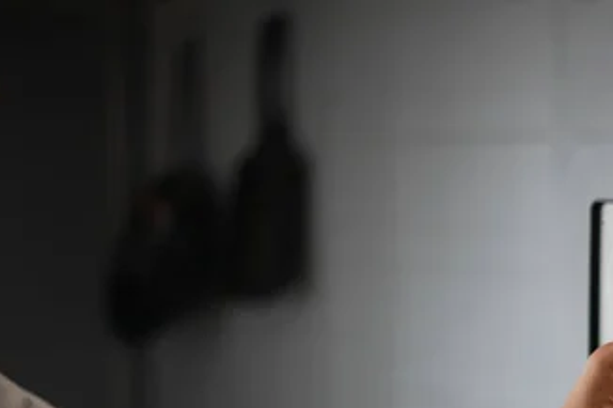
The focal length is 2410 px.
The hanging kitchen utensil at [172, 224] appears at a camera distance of 2.7 metres.
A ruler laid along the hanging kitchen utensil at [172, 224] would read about 0.3 metres.
